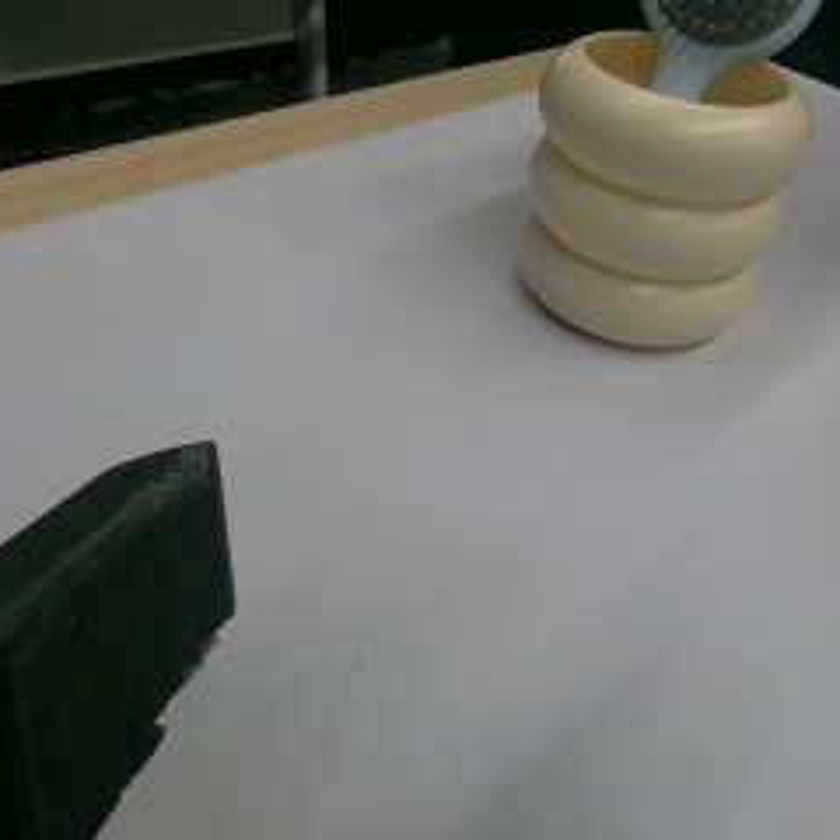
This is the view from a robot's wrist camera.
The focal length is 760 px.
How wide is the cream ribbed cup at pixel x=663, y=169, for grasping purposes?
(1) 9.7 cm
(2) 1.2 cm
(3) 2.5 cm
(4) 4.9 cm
(1)
